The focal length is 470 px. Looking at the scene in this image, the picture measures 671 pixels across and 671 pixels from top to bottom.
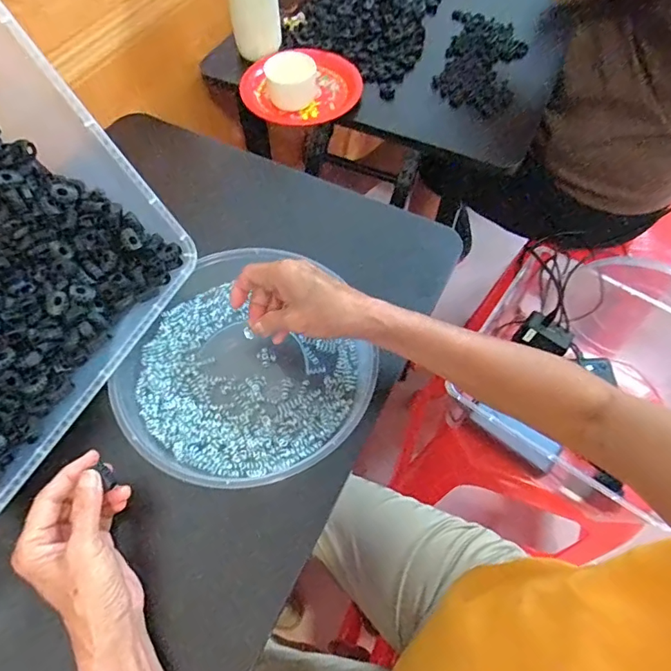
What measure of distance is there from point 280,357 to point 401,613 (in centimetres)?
32.8

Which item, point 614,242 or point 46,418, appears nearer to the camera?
point 46,418

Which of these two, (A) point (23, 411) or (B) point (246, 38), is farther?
(B) point (246, 38)

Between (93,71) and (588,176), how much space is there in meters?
0.74

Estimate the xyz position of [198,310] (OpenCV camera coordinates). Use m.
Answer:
(-0.142, -0.026, 0.480)

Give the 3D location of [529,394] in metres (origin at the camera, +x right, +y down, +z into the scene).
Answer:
(0.155, 0.047, 0.374)

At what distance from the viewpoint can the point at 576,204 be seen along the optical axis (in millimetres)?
827

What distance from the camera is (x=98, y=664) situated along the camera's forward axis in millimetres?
291

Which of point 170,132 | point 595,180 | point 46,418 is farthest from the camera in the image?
point 595,180

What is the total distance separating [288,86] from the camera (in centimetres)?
63.2

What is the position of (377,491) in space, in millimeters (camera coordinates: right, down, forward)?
(56, 208, 623)

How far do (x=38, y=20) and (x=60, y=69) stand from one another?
0.05 m

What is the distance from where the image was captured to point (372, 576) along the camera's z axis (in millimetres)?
566

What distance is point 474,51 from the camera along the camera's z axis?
0.71m

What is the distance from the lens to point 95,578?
30.7 cm

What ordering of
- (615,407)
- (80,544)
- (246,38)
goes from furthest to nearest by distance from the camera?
(246,38), (615,407), (80,544)

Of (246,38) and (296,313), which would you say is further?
(246,38)

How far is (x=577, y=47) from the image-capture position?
2.320 feet

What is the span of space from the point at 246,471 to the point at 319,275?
0.581 ft

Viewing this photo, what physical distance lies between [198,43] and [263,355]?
0.56 meters

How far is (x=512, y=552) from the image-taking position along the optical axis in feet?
1.75

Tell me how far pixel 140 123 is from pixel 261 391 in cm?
42.5

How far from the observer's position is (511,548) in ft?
1.76
